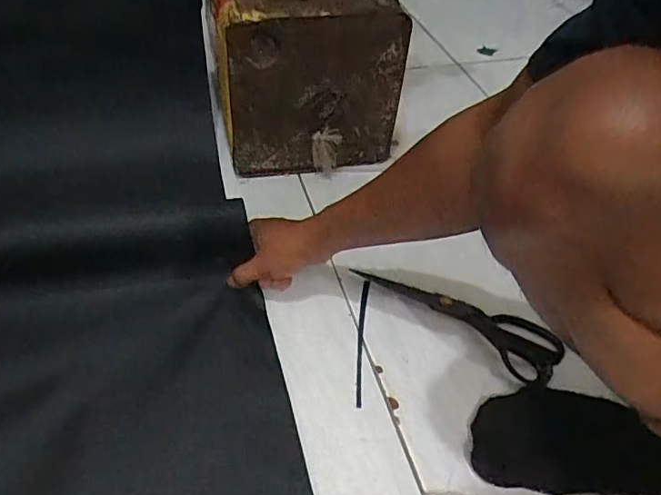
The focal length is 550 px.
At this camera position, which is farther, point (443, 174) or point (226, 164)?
point (226, 164)

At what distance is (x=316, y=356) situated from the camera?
23.59 inches

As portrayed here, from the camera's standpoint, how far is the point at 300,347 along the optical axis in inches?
23.78

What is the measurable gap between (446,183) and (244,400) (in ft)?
0.95

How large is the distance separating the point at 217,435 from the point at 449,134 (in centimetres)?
34.6

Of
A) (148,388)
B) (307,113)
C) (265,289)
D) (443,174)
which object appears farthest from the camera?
(307,113)

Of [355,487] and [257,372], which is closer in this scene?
[355,487]

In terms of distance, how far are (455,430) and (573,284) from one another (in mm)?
302

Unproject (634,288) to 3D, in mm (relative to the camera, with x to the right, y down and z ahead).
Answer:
(141, 19, 263)

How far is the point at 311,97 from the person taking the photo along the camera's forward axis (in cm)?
73.2

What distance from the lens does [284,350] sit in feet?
1.97

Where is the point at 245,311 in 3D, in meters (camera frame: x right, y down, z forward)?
(-0.094, 0.071, 0.618)

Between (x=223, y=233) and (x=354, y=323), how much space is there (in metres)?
0.18

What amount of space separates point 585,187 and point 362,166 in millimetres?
611

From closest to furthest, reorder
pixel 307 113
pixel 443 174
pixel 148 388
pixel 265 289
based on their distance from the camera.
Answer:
1. pixel 443 174
2. pixel 148 388
3. pixel 265 289
4. pixel 307 113

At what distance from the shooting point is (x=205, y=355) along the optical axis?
22.87 inches

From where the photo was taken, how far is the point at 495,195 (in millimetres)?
291

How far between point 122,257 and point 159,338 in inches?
3.99

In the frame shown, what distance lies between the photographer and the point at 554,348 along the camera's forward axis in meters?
0.62

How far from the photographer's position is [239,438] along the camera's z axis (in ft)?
1.73

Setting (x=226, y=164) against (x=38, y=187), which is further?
(x=226, y=164)

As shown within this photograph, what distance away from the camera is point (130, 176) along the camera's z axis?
849 millimetres

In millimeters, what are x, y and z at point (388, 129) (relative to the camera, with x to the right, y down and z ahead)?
(88, -180, 838)
